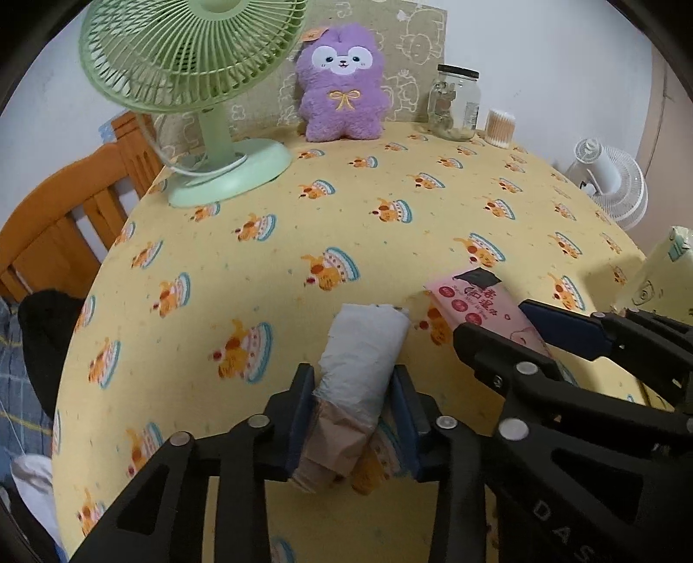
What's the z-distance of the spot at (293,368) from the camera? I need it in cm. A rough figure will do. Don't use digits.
thirteen centimetres
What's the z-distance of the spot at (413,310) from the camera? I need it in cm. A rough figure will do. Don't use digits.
fifteen centimetres
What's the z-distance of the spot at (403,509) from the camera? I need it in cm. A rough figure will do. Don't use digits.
nine centimetres
